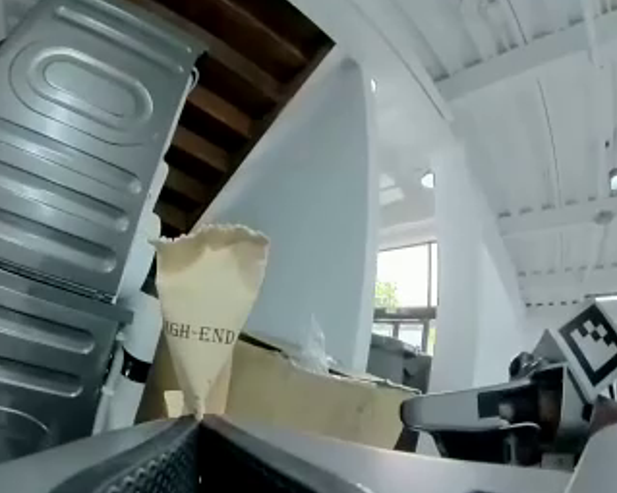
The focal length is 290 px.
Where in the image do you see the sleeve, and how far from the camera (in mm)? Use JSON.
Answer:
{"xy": [209, 304], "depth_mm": 101}

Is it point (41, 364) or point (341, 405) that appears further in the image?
point (341, 405)

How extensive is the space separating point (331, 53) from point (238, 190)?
1036 millimetres

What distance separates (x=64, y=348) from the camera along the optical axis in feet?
1.28

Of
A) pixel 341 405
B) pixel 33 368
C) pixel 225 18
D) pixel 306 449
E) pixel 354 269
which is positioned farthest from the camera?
pixel 225 18

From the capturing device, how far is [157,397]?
616 mm

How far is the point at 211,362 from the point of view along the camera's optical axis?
0.10 meters

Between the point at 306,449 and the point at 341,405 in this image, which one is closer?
the point at 306,449

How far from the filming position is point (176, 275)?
9.8cm

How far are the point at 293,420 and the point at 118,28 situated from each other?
1.02 meters

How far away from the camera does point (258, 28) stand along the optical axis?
139.7 centimetres

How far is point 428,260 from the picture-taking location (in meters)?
3.53

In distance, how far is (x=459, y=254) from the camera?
182.2 cm

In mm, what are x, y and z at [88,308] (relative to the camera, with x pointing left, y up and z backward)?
(414, -117, -440)

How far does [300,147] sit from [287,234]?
0.55 m

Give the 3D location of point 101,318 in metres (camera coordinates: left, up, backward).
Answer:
(0.396, -0.140, -0.460)

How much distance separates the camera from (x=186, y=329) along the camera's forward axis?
0.10 meters

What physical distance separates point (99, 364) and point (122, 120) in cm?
55.9
